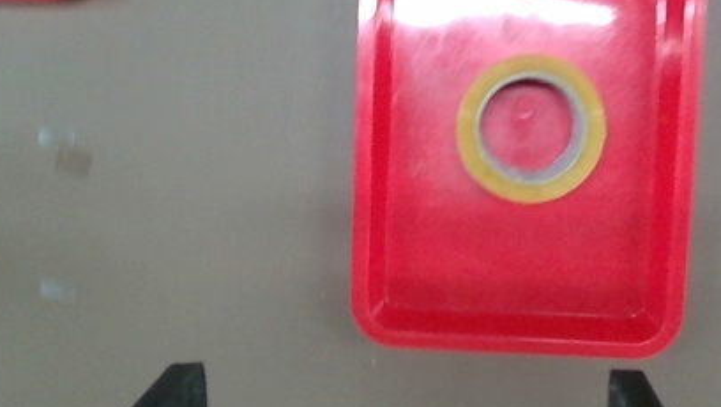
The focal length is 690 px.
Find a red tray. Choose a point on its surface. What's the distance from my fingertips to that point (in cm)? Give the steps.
Where the fingertips would meet: pixel (413, 384), depth ≈ 16.4 cm
Red tray: pixel (483, 252), depth ≈ 57.0 cm
Ahead = object depth - fingertip depth = 57.0 - 16.4 = 40.6 cm
Right of the fingertips ≈ 3.1 cm
Down from the fingertips ≈ 3.7 cm
Total distance = √(ahead² + right² + down²) = √(40.6² + 3.1² + 3.7²) = 40.9 cm
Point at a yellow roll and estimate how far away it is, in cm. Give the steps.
Pixel: (522, 186)
Edges: (456, 129), (605, 129)
Size in the image = 605 - 456 = 149 px
Actual size ≈ 11.9 cm
Distance = focal length · actual size / size in the image = 690 · 11.9 / 149 = 55.1 cm
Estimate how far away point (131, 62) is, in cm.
56.5
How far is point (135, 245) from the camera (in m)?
0.578
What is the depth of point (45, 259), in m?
0.581
